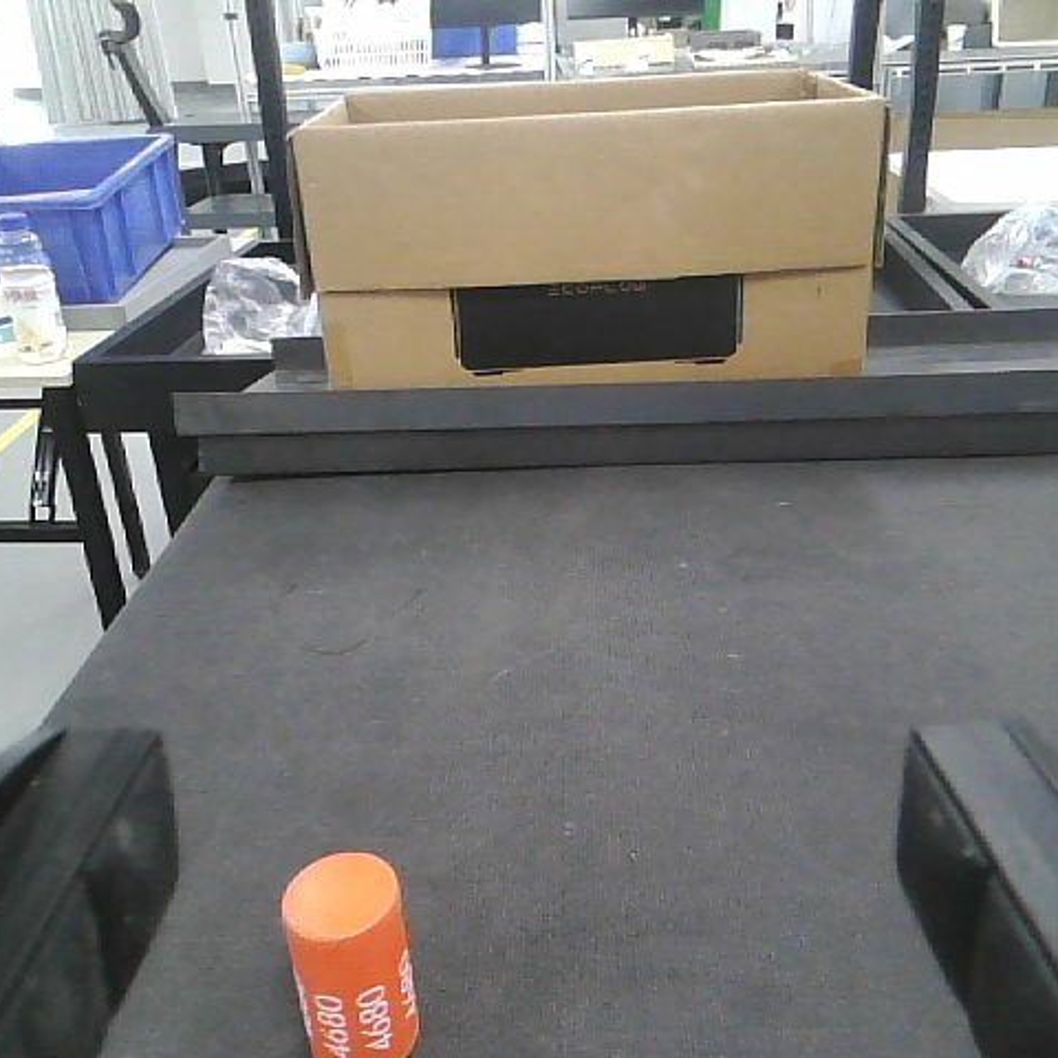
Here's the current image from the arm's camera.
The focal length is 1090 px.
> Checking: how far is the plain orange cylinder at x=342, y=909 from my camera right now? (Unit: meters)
0.413 meters.
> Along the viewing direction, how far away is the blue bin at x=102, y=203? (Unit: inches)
57.8 inches.
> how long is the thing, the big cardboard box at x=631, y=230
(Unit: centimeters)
44.6 centimeters.
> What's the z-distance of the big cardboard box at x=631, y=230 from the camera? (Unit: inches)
33.8 inches.
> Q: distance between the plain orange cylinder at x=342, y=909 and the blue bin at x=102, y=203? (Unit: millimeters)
1281 millimeters.
